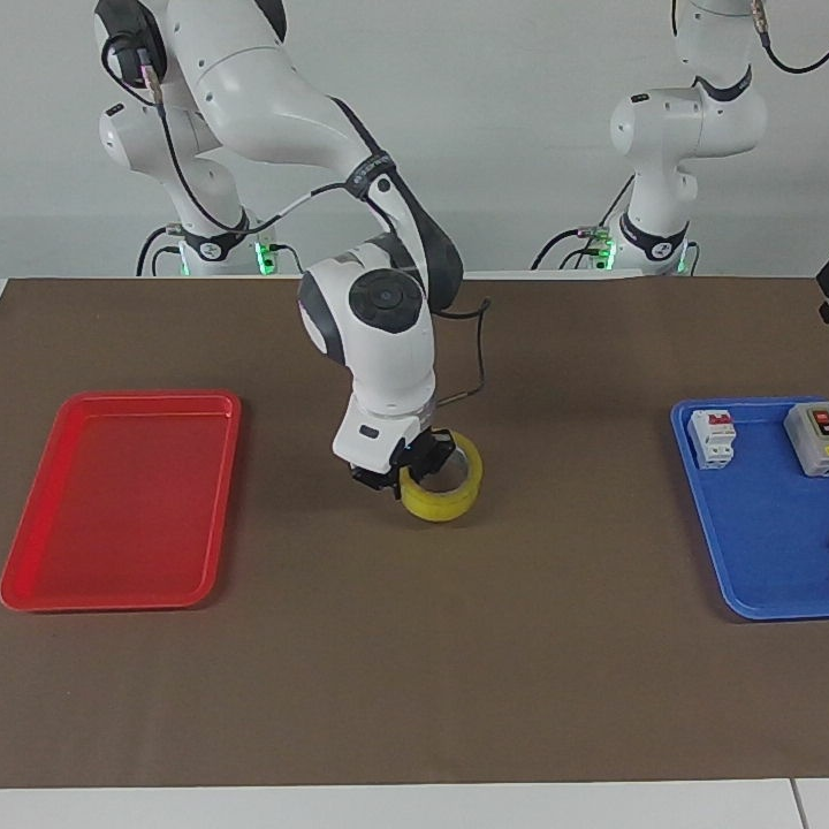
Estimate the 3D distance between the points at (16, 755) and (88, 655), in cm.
12.1
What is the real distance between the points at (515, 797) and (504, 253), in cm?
154.5
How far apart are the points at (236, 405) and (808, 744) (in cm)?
86.0
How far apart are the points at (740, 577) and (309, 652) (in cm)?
56.3
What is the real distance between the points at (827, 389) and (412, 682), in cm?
78.5
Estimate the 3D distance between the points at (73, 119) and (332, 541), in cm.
128.8
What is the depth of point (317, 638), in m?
0.874
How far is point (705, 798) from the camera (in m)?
0.778
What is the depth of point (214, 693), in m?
0.834
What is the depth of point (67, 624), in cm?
87.7
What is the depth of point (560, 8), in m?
1.482
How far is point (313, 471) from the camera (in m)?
1.014
